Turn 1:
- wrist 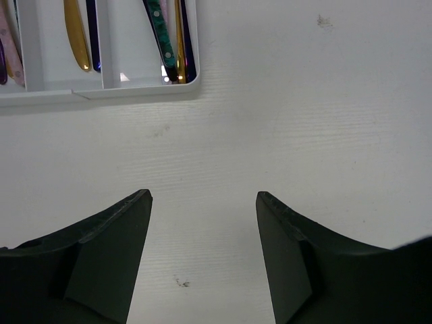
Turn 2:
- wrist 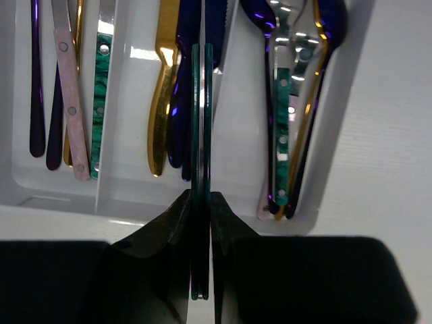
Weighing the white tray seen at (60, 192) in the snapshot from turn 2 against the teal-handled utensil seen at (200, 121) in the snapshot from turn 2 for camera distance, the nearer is the teal-handled utensil.
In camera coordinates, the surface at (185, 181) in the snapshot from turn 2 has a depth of 23.8 centimeters.
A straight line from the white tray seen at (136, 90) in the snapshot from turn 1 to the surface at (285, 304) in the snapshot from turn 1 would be 25.8 centimeters long.
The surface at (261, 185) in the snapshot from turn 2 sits 24.9 centimeters from the camera.
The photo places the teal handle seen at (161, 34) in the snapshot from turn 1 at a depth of 28.0 centimeters.
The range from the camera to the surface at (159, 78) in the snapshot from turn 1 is 30.5 centimeters.
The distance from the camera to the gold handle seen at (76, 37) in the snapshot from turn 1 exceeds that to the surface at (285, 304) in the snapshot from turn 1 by 20.2 centimeters.
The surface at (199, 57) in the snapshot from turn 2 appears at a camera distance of 12.4 centimeters.
